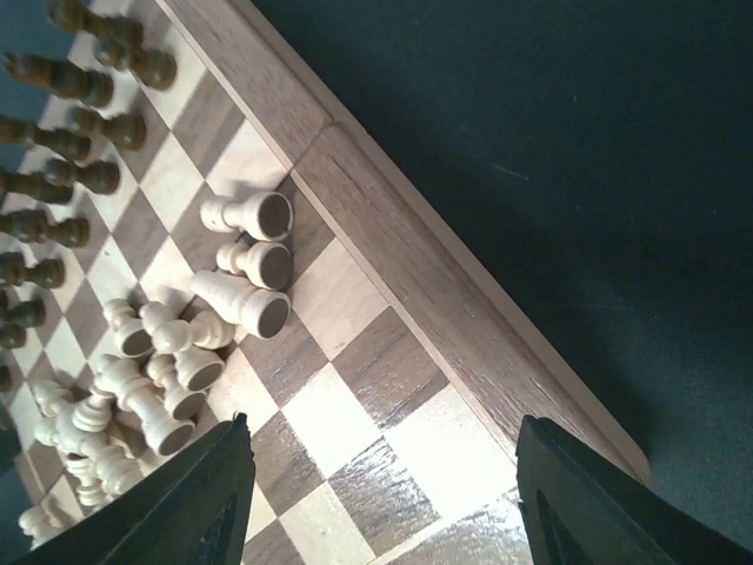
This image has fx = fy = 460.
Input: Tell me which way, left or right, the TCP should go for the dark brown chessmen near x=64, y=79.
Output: left
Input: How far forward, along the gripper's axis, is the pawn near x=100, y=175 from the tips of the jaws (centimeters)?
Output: 14 centimeters
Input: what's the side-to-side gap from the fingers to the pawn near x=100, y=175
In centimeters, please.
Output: left: 13 centimeters
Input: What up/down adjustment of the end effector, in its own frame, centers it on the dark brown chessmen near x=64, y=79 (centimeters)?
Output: up: 7 centimeters
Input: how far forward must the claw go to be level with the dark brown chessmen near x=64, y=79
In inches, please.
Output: 5 inches
